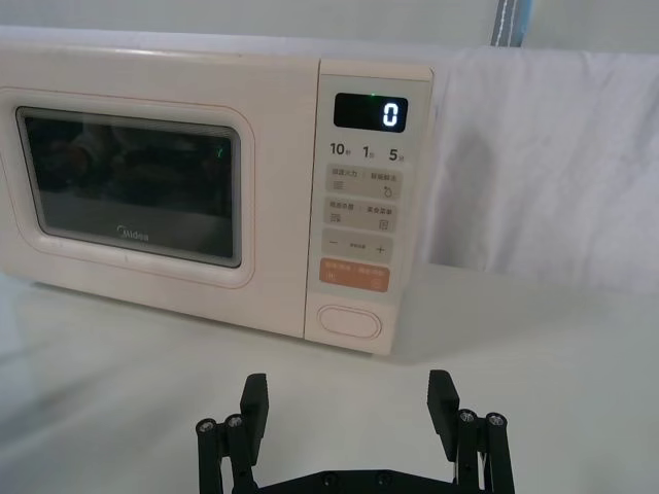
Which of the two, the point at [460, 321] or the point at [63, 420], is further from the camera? the point at [460, 321]
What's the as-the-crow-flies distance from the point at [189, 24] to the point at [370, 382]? 0.788 m
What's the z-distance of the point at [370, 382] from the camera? 0.352 m
